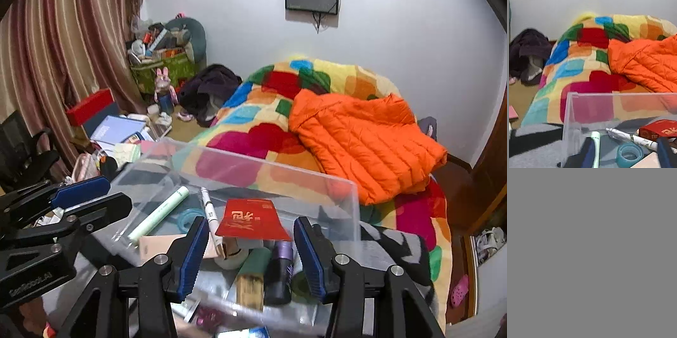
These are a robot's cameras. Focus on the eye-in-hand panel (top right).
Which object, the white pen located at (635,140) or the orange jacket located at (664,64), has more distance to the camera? the orange jacket
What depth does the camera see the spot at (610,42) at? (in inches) ~29.2 inches
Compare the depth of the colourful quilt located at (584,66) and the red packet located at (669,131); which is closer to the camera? the red packet
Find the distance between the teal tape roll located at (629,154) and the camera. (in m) ~0.213 meters
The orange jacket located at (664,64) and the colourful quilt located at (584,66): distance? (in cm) ~30.3 centimeters
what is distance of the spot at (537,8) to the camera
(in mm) ~1529 millimeters
